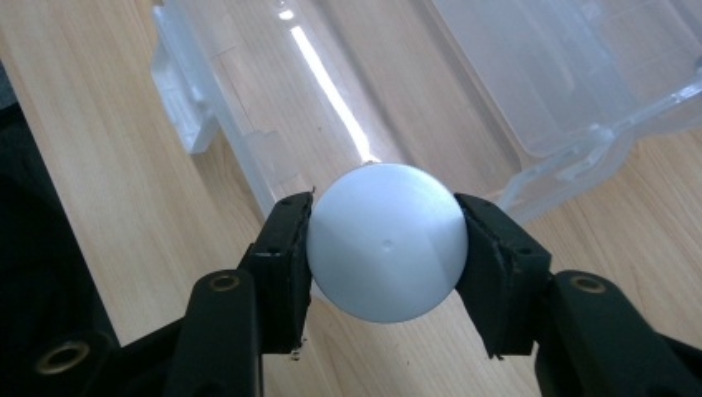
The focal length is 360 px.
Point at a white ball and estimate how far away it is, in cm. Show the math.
Location: (386, 234)
Edges: (387, 164), (387, 321)
Apparent span = 321 − 164 = 157 px
Physical span ≈ 3.8 cm
Depth = focal length × physical span ÷ apparent span = 360 × 3.8 ÷ 157 = 8.7 cm
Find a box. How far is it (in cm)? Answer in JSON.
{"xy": [500, 93], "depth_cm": 29.6}
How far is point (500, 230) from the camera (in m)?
0.08
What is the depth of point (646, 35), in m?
0.31
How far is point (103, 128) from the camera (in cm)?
28.5
